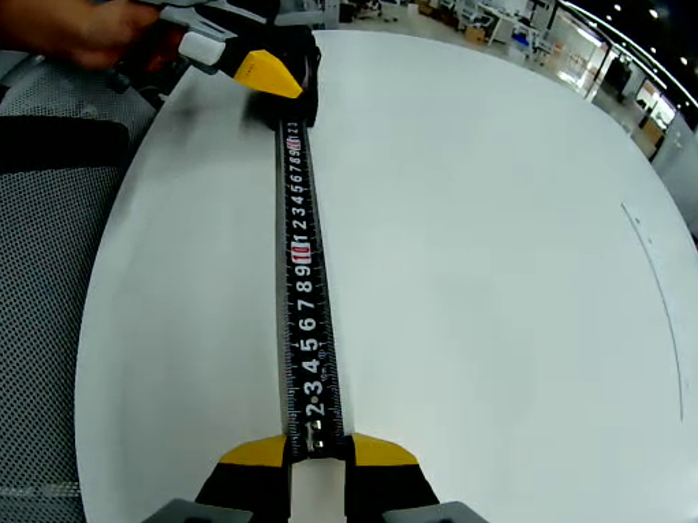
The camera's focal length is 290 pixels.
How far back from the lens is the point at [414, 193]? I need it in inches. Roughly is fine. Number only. 8
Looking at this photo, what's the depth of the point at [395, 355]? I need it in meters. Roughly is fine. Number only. 0.14
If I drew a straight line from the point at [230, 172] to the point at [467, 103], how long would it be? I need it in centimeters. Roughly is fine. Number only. 28
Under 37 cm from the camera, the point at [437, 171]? yep
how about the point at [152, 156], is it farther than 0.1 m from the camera yep
